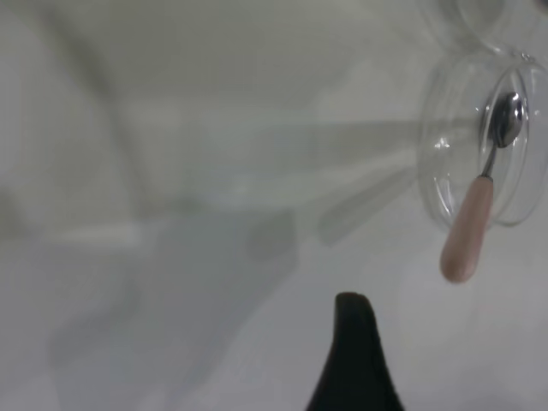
the depth at point (318,117), in cm? A rough figure will do.
=> 19 centimetres
Find the real distance, not the image one, between point (318,117) and point (143,110). Give it in cm. A rough figure will do.
=> 7 centimetres
how far apart point (102,128) and point (509,138)
Give it in cm. A rough figure will do.
=> 22 centimetres
